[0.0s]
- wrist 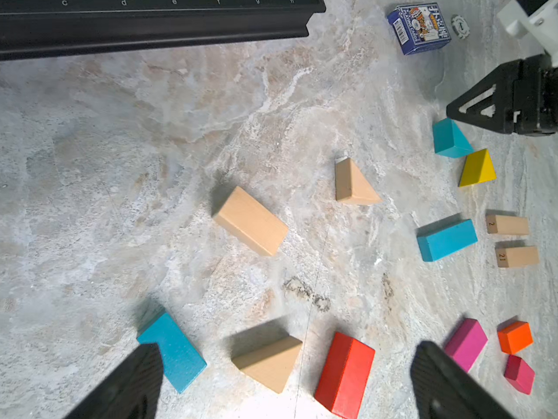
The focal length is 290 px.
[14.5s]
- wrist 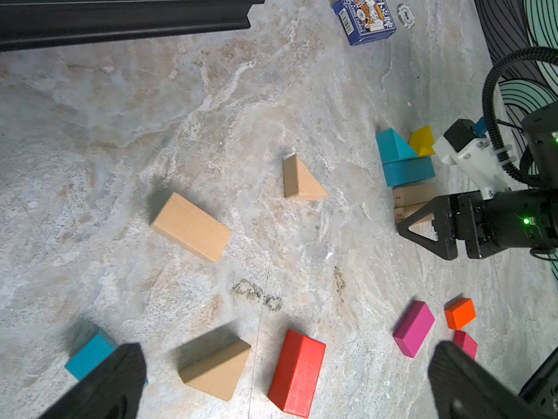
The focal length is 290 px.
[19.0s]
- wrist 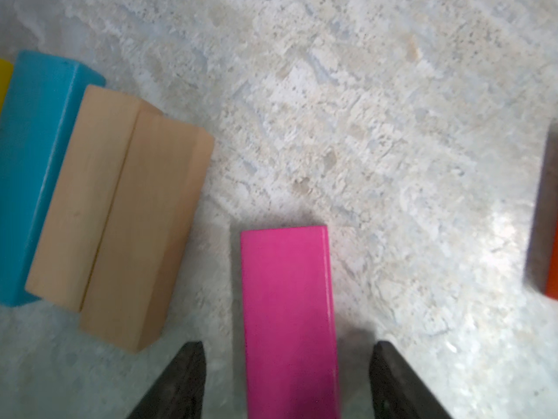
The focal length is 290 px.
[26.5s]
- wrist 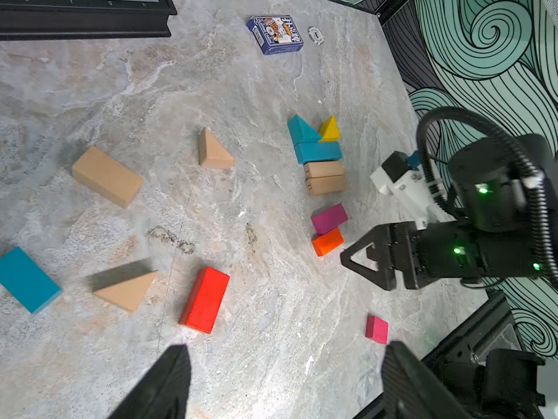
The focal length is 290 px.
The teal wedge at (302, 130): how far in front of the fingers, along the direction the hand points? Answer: 0.391 m
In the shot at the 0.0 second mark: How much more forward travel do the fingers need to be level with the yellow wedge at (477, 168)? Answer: 0.303 m
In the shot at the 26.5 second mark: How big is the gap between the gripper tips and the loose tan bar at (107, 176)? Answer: 0.277 m
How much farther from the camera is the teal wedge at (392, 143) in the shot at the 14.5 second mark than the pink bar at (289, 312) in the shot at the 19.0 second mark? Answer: 0.296 m
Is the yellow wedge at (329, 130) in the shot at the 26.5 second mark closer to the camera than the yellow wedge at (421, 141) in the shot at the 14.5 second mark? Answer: no
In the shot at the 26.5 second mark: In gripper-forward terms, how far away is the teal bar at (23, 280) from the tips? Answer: 0.124 m
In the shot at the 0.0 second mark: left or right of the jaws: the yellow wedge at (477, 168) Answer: right
